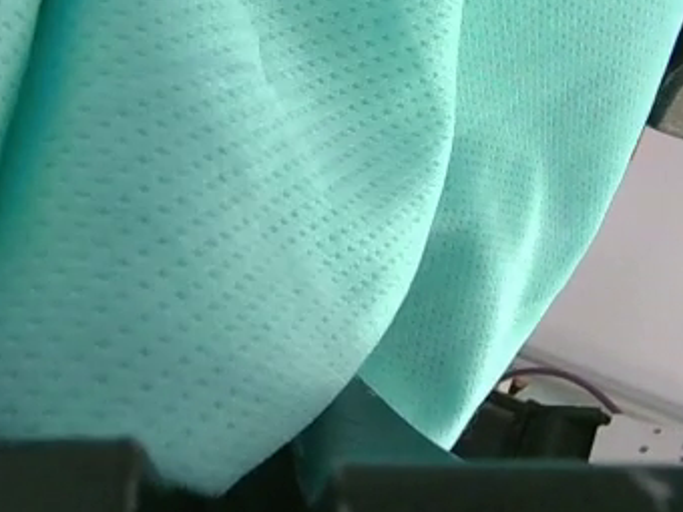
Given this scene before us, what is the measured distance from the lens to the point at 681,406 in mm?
986

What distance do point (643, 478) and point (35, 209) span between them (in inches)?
2.02

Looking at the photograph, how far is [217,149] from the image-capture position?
6.9cm

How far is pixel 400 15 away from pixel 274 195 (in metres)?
0.021

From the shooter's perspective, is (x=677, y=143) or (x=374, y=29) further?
(x=677, y=143)

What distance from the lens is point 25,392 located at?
0.065m

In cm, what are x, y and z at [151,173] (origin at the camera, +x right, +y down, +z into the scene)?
(-1.7, -0.7, 6.7)

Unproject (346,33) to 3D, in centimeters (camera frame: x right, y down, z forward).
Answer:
(0.0, -2.1, 7.5)

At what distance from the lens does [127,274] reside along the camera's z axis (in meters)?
0.067

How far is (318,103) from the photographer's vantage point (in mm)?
75

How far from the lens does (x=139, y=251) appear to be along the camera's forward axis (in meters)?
0.067

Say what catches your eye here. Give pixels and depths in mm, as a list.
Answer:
- cloth (211, 113): 69 mm

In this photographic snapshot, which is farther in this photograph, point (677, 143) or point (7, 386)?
point (677, 143)

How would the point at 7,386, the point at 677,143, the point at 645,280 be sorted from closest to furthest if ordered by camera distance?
1. the point at 7,386
2. the point at 677,143
3. the point at 645,280

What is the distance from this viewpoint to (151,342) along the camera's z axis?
68mm

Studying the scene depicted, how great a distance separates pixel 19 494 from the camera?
0.032m

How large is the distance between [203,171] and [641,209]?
843 millimetres
